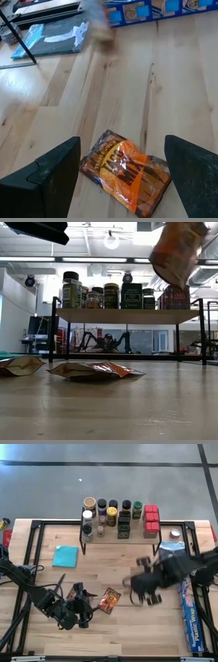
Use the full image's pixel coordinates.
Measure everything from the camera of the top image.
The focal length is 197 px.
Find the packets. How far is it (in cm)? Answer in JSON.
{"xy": [128, 172], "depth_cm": 25.3}
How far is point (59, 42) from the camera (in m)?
0.521
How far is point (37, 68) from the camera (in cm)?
48.9
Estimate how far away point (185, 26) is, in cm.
42.6
